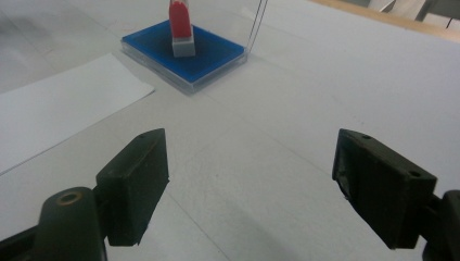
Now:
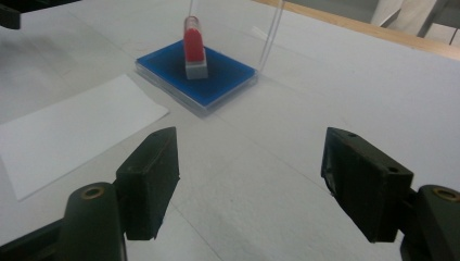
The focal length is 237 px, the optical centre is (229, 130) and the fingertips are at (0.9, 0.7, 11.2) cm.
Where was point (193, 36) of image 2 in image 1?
[179, 10]
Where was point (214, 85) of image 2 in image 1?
[201, 63]
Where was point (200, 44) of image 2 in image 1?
[186, 19]
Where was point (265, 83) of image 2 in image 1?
[254, 61]
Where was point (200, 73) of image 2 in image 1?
[187, 50]
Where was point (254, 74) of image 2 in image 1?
[243, 52]
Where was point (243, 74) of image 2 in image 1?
[232, 52]
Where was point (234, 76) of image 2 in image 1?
[223, 54]
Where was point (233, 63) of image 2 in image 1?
[222, 41]
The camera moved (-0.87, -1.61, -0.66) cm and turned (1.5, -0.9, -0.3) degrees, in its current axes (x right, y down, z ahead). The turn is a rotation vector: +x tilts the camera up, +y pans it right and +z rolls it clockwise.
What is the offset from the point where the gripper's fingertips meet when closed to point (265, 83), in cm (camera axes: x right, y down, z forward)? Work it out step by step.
Same point in image 1: (254, 61)
Lens distortion: small
Without the rotation = (254, 61) rotated by (-1.5, 0.9, 0.3) degrees = (258, 68)
Shift in y = 68 − 83 = -15 px
Pixels from centre = 68 − 130 = -62 px
Depth = (focal length × move down − pixels from centre × move ahead) ÷ shift = (237 × (-1.61) − (-62) × (-0.66)) ÷ (-15) = (-381.57 − 40.92) ÷ (-15) = -422.49 ÷ (-15) = 28.2 cm
Right of the camera = (x − centre x) × depth ÷ focal length = (265 − 229) × 28.2 ÷ 237 = 4.3 cm
Down from the camera = (y − centre y) × depth ÷ focal length = (83 − 130) × 28.2 ÷ 237 = -5.6 cm
From the fingertips = (right, down, depth) − fingertips = (4.3, -5.6, 28.2) − (0.9, 0.7, 11.2) = (3.4, -6.3, 17.0) cm
Would the fingertips close on that exact spot? no
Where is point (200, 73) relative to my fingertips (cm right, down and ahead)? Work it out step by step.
Same point in image 1: (187, 50)
Lens distortion: small
Without the rotation = (187, 50) rotated by (-1.5, 0.9, 0.3) degrees = (192, 57)
Shift in y = 57 − 73 = -16 px
Pixels from centre = 57 − 130 = -73 px
Depth = (focal length × move down − pixels from centre × move ahead) ÷ shift = (237 × (-1.61) − (-73) × (-0.66)) ÷ (-16) = (-381.57 − 48.18) ÷ (-16) = -429.75 ÷ (-16) = 26.9 cm
Right of the camera = (x − centre x) × depth ÷ focal length = (200 − 229) × 26.9 ÷ 237 = -3.3 cm
Down from the camera = (y − centre y) × depth ÷ focal length = (73 − 130) × 26.9 ÷ 237 = -6.5 cm
From the fingertips = (right, down, depth) − fingertips = (-3.3, -6.5, 26.9) − (0.9, 0.7, 11.2) = (-4.2, -7.2, 15.7) cm
Would the fingertips close on that exact spot? no
